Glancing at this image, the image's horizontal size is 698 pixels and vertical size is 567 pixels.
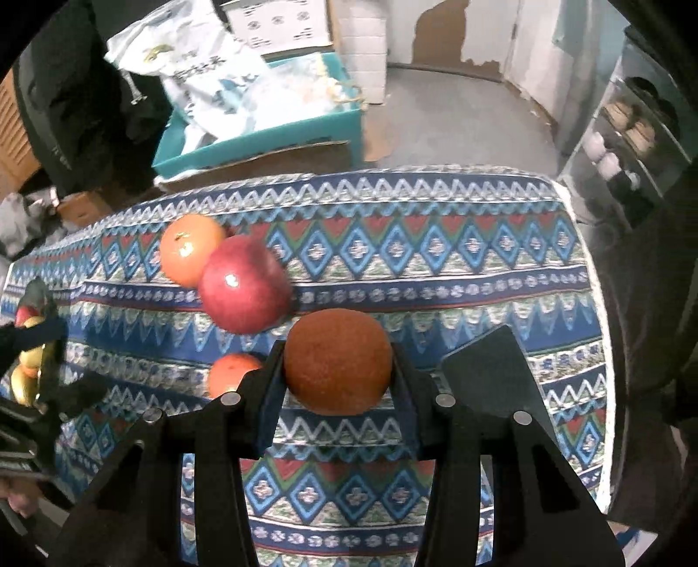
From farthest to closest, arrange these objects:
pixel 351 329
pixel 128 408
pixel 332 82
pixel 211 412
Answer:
pixel 332 82 → pixel 128 408 → pixel 351 329 → pixel 211 412

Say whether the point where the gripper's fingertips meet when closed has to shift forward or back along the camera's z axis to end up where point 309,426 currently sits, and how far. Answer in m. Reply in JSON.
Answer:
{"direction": "forward", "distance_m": 0.056}

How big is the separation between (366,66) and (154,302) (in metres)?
0.985

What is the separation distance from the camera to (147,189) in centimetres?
66.1

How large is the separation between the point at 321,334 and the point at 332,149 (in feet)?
1.225

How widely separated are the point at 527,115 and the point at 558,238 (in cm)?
128.0

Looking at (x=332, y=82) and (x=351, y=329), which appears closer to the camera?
(x=351, y=329)

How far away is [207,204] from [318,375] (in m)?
0.231

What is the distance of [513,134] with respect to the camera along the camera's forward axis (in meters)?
0.827

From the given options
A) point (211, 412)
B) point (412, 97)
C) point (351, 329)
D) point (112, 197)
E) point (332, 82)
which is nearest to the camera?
point (211, 412)

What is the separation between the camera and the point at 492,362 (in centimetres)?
18.0

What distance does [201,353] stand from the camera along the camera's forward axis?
0.696 feet

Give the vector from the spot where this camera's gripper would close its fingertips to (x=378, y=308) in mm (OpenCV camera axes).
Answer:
(32, -15, 89)

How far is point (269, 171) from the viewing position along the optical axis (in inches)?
16.03

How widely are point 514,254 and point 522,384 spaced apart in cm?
11.8

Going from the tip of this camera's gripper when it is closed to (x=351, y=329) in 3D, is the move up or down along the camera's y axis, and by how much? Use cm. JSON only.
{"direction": "up", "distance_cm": 1.9}

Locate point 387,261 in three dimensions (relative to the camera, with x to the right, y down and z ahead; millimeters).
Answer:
(43, -18, 230)

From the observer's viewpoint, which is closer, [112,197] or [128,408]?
[128,408]

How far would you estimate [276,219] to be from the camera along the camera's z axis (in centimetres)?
23.9

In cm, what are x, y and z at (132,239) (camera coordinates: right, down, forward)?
(-24.1, -5.0, 24.6)

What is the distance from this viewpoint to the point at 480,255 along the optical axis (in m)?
0.220

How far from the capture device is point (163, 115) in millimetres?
394

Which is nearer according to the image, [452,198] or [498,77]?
[452,198]

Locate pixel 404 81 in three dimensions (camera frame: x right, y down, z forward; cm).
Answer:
(32.0, -96.6, 100.5)

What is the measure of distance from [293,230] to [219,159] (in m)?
0.236

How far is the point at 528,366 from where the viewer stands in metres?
0.171

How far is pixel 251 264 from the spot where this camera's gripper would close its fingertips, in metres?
0.085
